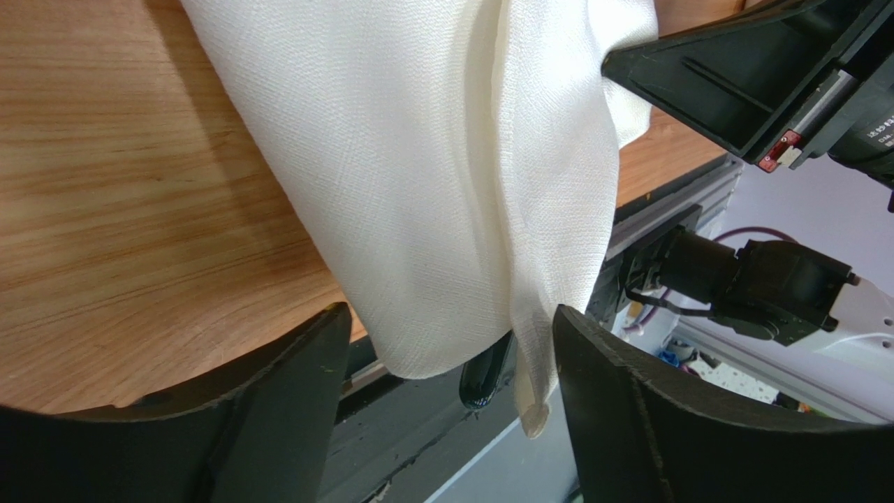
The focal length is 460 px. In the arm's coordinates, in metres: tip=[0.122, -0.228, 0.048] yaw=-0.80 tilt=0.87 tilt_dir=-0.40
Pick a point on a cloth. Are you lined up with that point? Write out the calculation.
Cloth: at (442, 124)
Going straight down, the gripper lands at: (451, 313)
Error right in the image ~ 0.015 m
Error up in the image ~ 0.055 m
Image right, in the arm's axes = (cos(yaw), sin(yaw)) = (cos(-0.80), sin(-0.80)) = (0.697, -0.717)
Image up, in the arm's axes = (-sin(yaw), cos(yaw)) = (0.717, 0.697)
Move = error right * image right + error up * image up = 0.015 * (0.697, -0.717) + 0.055 * (0.717, 0.697) = (0.050, 0.028) m
Goal = tip + move = (0.122, -0.228) + (0.050, 0.028) = (0.172, -0.200) m
Length of the move = sqrt(0.050**2 + 0.028**2) = 0.057 m
Lined up (within 0.02 m)? 0.057 >= 0.02, so no
